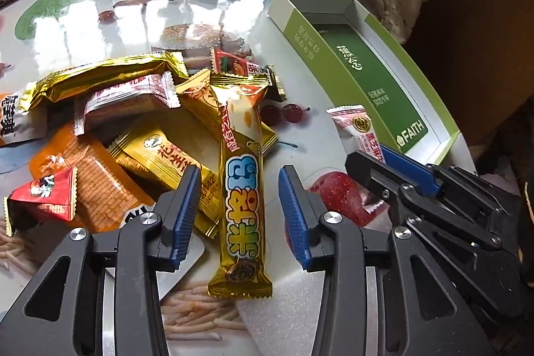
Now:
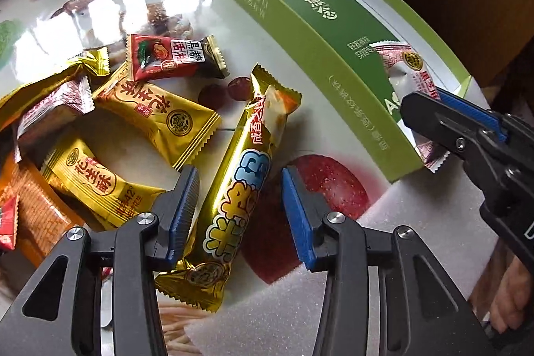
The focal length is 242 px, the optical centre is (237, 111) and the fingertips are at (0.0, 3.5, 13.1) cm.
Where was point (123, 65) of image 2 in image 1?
[205, 73]
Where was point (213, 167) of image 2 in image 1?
[276, 171]
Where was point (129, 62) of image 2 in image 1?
[214, 72]
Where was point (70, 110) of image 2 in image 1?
[153, 100]
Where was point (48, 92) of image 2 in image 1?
[126, 78]
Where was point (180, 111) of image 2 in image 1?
[253, 122]
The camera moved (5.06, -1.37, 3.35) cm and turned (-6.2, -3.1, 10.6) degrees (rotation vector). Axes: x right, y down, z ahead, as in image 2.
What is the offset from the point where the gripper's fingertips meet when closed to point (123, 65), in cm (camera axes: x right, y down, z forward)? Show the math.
In image 1: (205, 73)
Lens distortion: too large to triangulate
Depth ≈ 14.0 cm
Right of the camera ≈ -7.3 cm
Down from the camera ≈ -2.9 cm
From the fingertips = (right, down, depth) - fingertips = (-7.3, -2.9, 14.0) - (0.0, 3.5, 13.1) = (-7.3, -6.4, 0.9) cm
Between the fingers? no
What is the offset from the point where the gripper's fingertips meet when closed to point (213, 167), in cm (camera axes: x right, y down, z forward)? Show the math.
In image 1: (276, 171)
Lens distortion: small
With the camera's turn undone = (276, 171) rotated by (6.2, 3.1, -10.6) degrees = (297, 135)
Disparity in x = 297 - 213 = 84 px
Pixels from centre = 297 - 237 = 60 px
Depth = (focal length * move right - pixels from centre * move ahead) / disparity = (242 * 5.06 - 60 * 3.35) / 84 = (1224.52 - 201) / 84 = 1023.52 / 84 = 12.2 cm
Right of the camera = (x - centre x) * depth / focal length = (213 - 237) * 12.2 / 242 = -1.2 cm
Down from the camera = (y - centre y) * depth / focal length = (167 - 111) * 12.2 / 242 = 2.8 cm
From the fingertips = (right, down, depth) - fingertips = (-1.2, 2.8, 12.2) - (0.0, 3.5, 13.1) = (-1.2, -0.7, -0.9) cm
Between the fingers? yes
